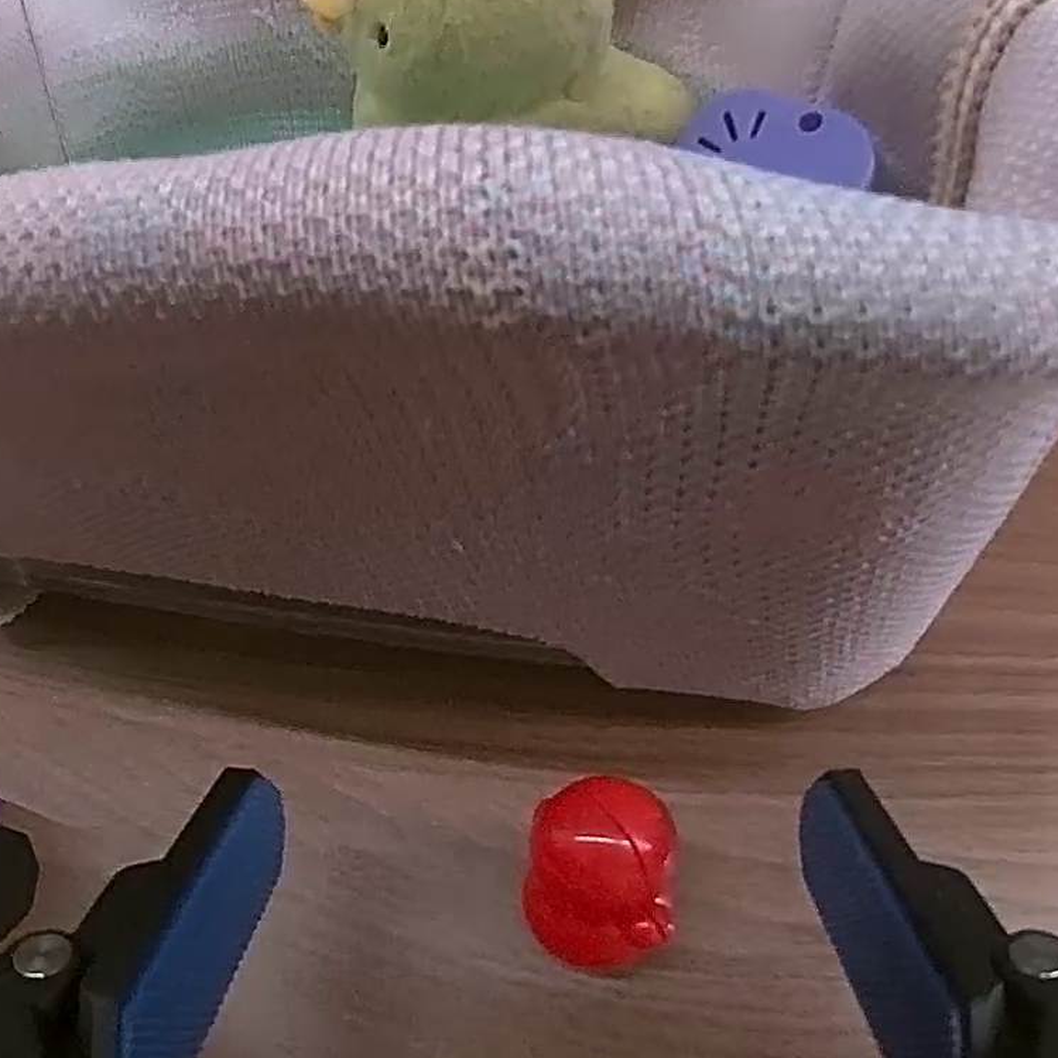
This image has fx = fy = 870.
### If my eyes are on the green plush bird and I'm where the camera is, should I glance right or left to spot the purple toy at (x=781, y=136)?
right

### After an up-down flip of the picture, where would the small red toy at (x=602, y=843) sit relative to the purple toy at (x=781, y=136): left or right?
left

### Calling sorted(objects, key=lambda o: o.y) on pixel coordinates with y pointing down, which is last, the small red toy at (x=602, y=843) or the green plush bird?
the small red toy

